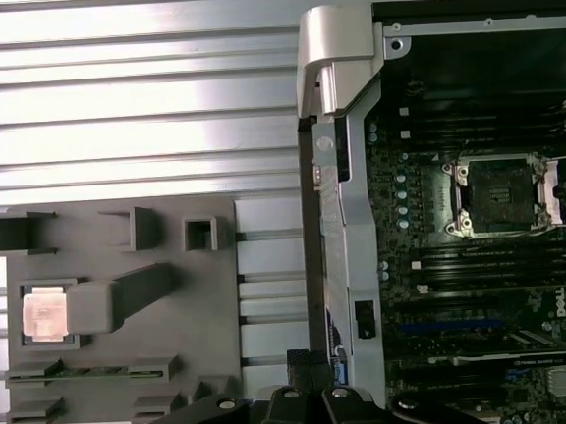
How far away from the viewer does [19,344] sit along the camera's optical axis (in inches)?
13.97

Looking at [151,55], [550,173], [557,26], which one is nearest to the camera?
[557,26]

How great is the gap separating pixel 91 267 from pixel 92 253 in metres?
0.01

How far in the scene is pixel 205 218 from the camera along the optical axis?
33.0cm

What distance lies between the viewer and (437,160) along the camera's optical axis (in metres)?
0.35

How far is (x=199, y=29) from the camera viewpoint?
38.1 cm

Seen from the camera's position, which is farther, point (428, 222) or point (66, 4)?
point (66, 4)

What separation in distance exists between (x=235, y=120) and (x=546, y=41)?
0.25 metres

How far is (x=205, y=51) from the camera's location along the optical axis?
380 mm

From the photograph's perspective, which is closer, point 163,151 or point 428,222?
point 428,222

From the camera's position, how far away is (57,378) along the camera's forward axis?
13.45 inches

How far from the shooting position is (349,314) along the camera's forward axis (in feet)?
0.67

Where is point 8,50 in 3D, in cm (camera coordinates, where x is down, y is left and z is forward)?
(-16.0, 27.2, 38.3)

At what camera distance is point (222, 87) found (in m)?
0.38

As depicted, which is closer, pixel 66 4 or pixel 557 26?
pixel 557 26

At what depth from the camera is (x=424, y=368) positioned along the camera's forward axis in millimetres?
346

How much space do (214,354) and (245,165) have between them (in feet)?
0.59

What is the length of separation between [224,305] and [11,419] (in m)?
0.21

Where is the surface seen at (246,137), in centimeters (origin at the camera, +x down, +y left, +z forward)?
(-7.1, 3.5, 37.7)

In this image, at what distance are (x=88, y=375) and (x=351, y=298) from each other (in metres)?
0.27

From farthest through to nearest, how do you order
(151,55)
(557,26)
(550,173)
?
(151,55) > (550,173) > (557,26)

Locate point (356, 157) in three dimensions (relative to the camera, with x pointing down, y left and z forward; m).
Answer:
(-0.031, -0.041, 0.219)

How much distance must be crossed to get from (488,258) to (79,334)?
33.0 centimetres
